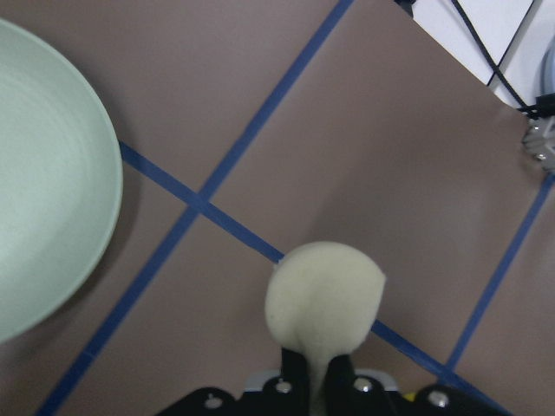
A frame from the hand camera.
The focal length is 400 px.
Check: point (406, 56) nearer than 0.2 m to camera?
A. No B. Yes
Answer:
A
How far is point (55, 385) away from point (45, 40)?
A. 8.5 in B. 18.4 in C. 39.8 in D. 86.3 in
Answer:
A
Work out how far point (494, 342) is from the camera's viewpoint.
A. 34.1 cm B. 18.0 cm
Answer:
A
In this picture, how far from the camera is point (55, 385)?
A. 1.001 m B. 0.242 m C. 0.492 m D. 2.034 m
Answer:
B
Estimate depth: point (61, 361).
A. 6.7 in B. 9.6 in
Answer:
B
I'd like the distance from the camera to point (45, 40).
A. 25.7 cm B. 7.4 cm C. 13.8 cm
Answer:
A
